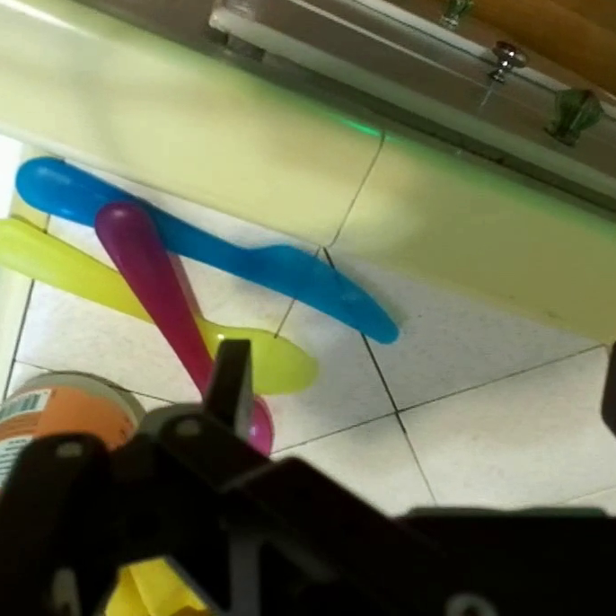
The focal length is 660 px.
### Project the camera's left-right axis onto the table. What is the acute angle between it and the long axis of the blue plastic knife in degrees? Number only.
28

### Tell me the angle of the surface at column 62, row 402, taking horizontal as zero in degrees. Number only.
90

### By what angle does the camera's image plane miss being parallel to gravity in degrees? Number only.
55

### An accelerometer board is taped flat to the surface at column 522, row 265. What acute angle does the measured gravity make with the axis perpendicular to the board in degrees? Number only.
1

